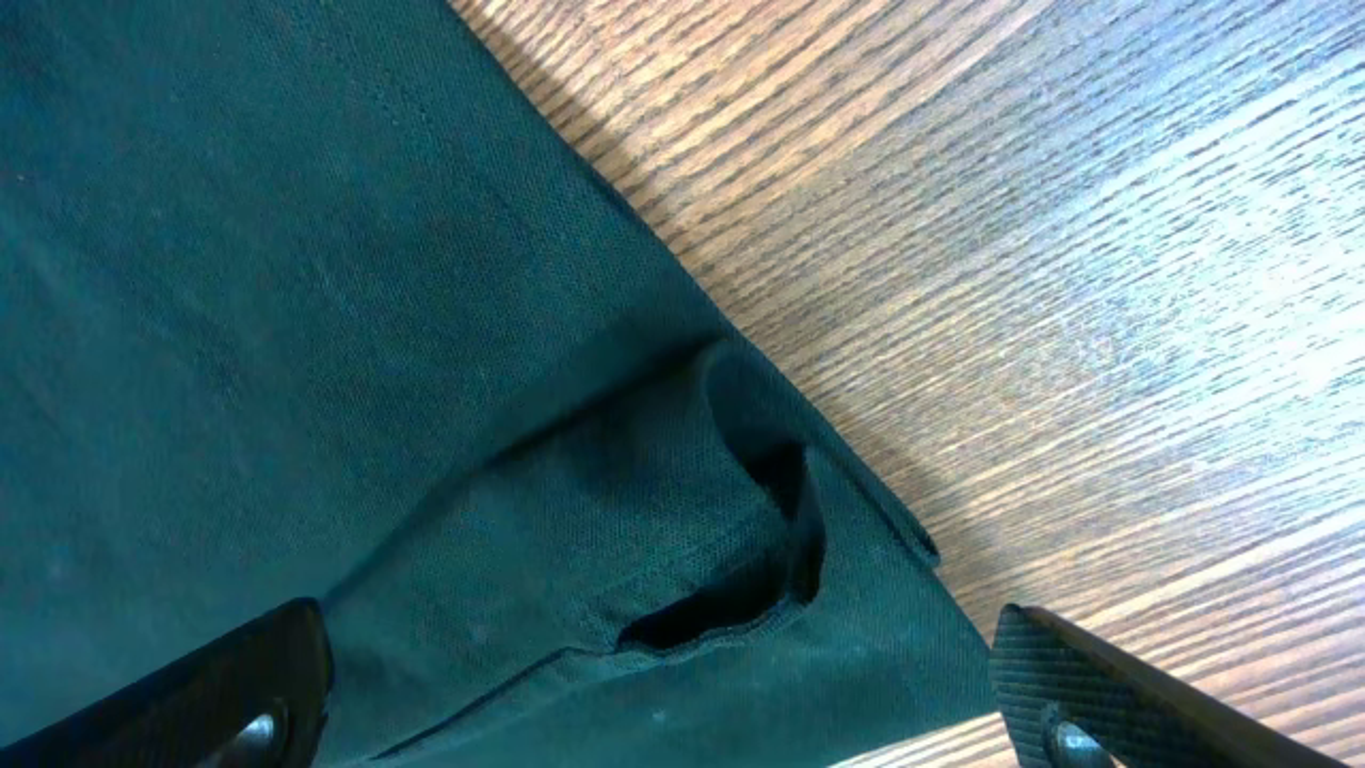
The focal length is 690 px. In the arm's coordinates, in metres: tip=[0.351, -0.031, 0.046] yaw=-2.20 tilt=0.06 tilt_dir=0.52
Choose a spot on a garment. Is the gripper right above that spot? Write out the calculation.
Garment: pixel (387, 393)
Where the gripper would land: (690, 463)
Gap right in the picture ≈ -0.065 m
Gap up in the picture ≈ 0.010 m
Picture right, in the arm's axes = (cos(yaw), sin(yaw)) = (cos(-2.20), sin(-2.20)) = (-0.589, -0.808)
Picture up, in the arm's axes = (-sin(yaw), cos(yaw)) = (0.808, -0.589)
Move = gap right × picture right + gap up × picture up = -0.065 × (-0.589, -0.808) + 0.010 × (0.808, -0.589) = (0.046, 0.047) m
Goal = tip + move = (0.351, -0.031) + (0.046, 0.047) = (0.397, 0.016) m
Length of the move = √(0.046² + 0.047²) = 0.066 m
Lined up (within 0.02 m)? 0.066 ≥ 0.02, so no
